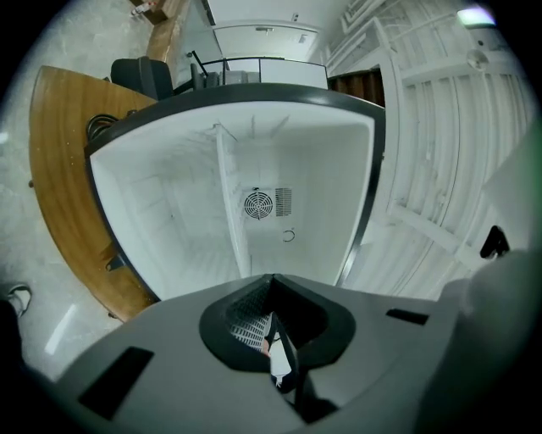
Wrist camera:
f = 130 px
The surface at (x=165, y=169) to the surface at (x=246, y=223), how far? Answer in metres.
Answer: 0.277 metres.
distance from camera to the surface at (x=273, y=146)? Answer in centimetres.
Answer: 29.5 centimetres.
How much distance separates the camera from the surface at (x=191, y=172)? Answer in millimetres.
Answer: 300 millimetres.
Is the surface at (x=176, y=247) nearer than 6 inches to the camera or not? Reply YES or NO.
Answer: NO.
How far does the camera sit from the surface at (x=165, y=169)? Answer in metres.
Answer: 0.274 metres.
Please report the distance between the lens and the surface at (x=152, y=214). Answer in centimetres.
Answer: 24.8 centimetres.
